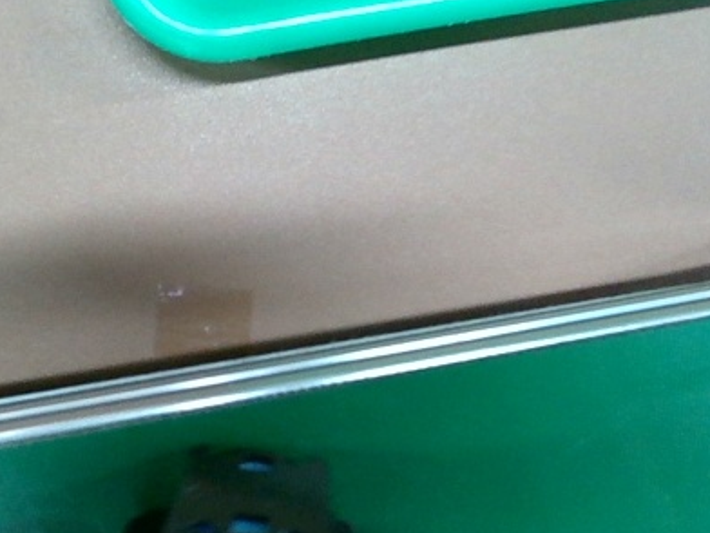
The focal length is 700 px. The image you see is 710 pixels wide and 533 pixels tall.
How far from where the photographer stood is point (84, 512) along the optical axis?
147mm

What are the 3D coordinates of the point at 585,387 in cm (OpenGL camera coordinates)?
(5.1, -2.7, -16.0)

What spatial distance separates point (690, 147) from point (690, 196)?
0.015 metres

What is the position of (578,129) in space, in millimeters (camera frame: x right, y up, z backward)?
(68, 42, -224)

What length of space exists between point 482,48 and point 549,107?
0.091 ft

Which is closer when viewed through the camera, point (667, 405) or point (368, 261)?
point (667, 405)

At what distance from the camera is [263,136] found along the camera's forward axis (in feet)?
0.685

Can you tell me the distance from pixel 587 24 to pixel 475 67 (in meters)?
0.036

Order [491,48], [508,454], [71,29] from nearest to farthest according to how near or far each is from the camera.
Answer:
[508,454]
[71,29]
[491,48]

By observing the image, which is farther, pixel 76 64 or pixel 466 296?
pixel 466 296

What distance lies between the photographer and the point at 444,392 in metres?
0.155

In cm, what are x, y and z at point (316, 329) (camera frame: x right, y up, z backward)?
(-1.3, -2.0, -22.2)

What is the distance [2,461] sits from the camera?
0.142m

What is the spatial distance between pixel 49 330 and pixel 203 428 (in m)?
0.086

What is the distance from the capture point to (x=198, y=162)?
20.7cm

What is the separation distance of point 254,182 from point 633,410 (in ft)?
0.392

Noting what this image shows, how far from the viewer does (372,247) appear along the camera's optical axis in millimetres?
220

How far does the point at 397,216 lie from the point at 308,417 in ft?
0.283

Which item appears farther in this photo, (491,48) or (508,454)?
(491,48)

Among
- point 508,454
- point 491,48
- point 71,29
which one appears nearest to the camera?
point 508,454

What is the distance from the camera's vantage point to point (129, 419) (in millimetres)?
145

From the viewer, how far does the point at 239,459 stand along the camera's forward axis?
0.486 feet

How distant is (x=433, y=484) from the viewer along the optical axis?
0.158 meters
